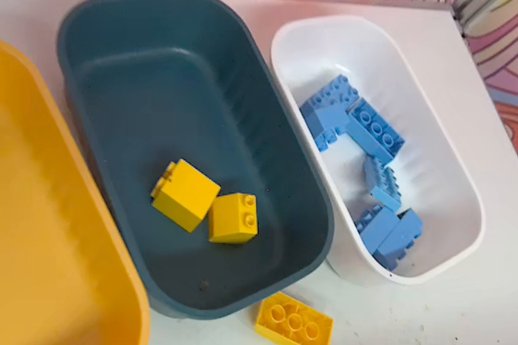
> Reading the objects left to right like words in a sentence, does the blue lego at pixel (371, 130) come before or after the yellow lego at pixel (183, 191)?
After.
> Starting your eye at the blue lego at pixel (371, 130) in the image and moving it to the yellow lego at pixel (183, 191), does your gaze move right or left?
Left.
